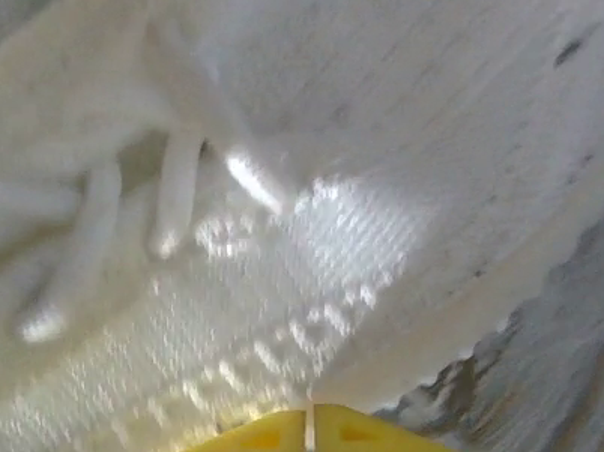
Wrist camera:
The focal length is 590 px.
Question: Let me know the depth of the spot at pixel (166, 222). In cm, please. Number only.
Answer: 8.3

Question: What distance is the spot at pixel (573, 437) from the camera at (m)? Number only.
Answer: 0.114

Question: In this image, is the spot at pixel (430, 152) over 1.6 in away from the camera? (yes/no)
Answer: yes

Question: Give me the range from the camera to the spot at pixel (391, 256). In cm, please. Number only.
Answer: 8.8

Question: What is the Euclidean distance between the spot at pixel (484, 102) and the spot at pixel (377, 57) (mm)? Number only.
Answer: 18

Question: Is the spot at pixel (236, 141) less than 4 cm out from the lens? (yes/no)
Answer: no

